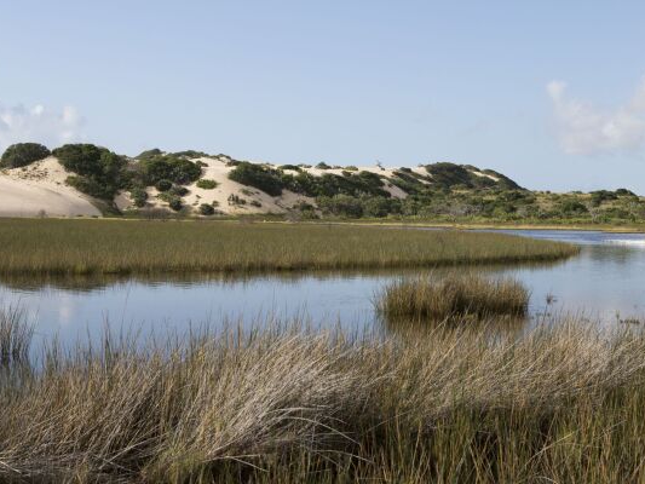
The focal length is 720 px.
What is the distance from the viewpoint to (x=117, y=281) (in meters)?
19.2

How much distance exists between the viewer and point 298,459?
470cm

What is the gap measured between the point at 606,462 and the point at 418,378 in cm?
196

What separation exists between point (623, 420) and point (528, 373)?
1445mm

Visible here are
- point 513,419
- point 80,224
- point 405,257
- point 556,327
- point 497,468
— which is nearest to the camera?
point 497,468

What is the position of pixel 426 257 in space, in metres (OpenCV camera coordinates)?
(3.86, 0.56, 26.46)

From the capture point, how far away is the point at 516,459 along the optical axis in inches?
181

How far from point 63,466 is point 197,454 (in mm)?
913

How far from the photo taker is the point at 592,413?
5.74m

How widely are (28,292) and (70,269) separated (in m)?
4.30

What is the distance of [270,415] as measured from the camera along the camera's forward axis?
5390 mm

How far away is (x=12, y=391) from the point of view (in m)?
5.86

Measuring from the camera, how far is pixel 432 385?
20.4 ft

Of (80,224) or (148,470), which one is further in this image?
(80,224)

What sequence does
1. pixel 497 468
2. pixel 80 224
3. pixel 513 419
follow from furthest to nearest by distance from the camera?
pixel 80 224
pixel 513 419
pixel 497 468

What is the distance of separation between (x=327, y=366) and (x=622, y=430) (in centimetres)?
249

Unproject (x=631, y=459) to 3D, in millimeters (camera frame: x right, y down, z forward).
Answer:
(2206, 1553, 5060)

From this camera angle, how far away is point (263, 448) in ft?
16.8

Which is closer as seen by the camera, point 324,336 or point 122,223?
point 324,336

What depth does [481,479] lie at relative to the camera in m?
4.59

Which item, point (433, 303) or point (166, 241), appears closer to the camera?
point (433, 303)

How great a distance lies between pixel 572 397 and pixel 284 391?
2786 mm

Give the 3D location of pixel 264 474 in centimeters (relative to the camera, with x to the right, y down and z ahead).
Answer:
(-37, 151, 463)
